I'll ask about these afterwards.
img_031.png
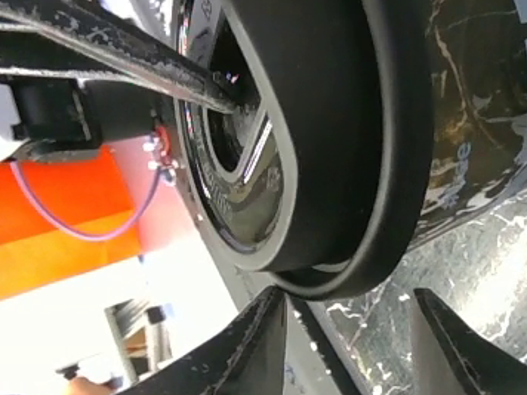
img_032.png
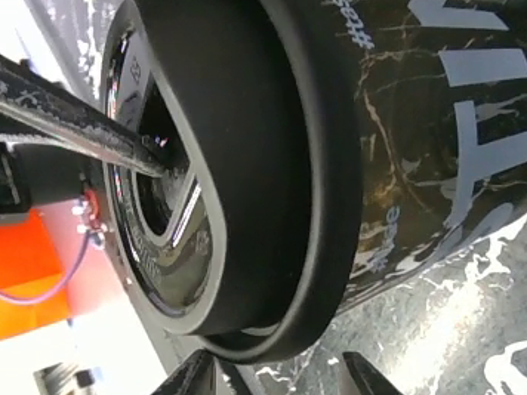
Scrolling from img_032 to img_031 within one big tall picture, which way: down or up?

Down.

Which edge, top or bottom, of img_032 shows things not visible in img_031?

Top.

